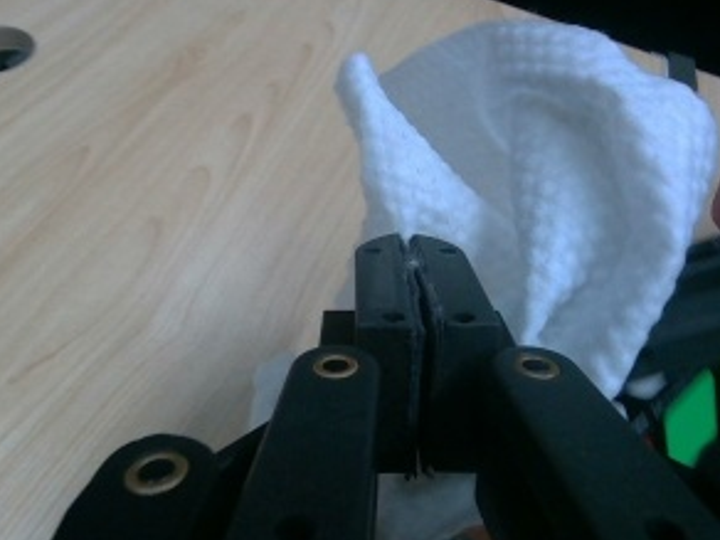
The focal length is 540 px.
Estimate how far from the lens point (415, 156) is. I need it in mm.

~114 mm

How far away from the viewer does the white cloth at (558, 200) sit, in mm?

~103 mm

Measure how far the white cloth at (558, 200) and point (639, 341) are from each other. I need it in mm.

~29 mm

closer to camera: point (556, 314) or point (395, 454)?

Point (395, 454)

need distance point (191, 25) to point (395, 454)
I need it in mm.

~366 mm

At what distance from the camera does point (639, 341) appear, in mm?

~94 mm

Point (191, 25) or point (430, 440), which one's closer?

Point (430, 440)

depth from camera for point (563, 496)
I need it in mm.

~52 mm

